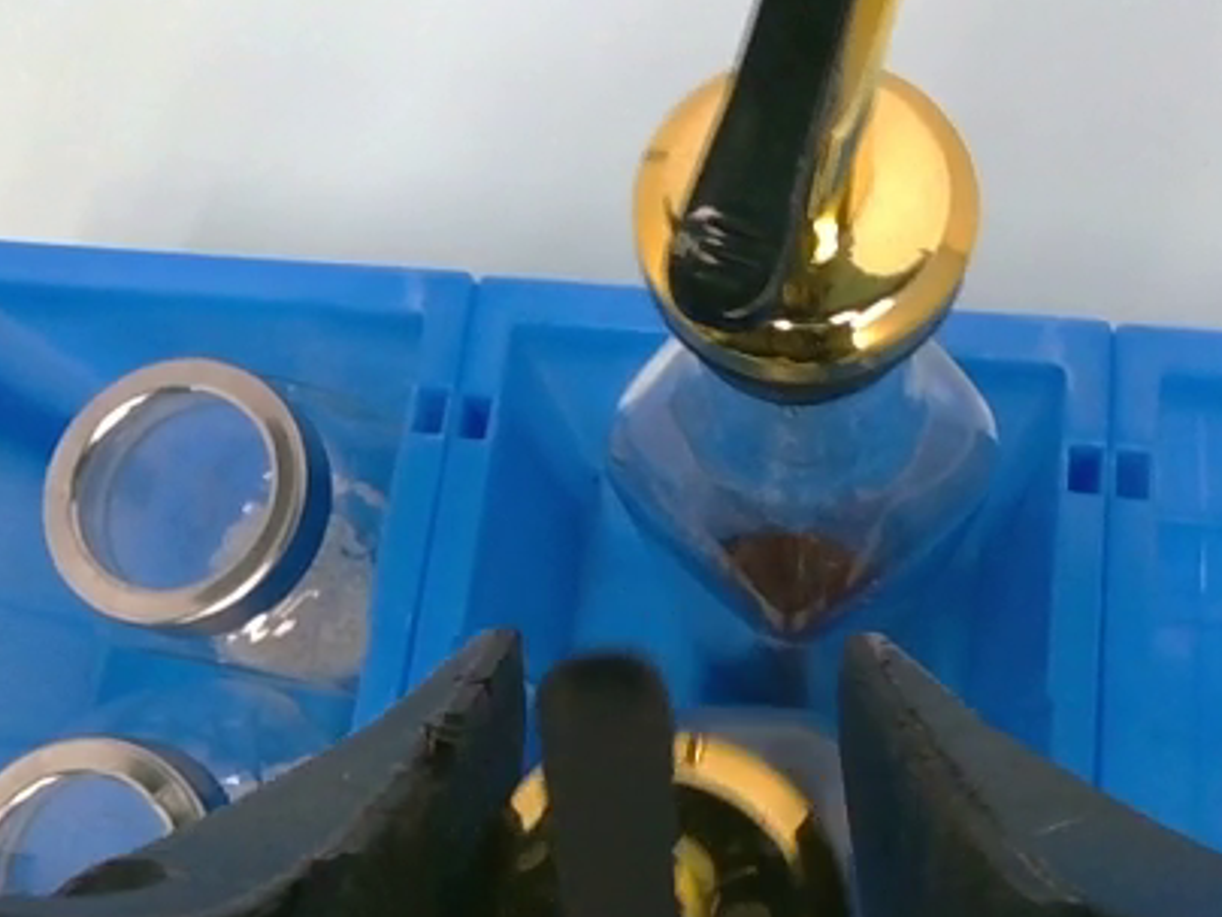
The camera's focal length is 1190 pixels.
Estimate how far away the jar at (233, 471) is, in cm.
28.4
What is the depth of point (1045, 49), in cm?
41.7
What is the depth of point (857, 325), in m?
0.12
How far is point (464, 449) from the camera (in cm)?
27.9
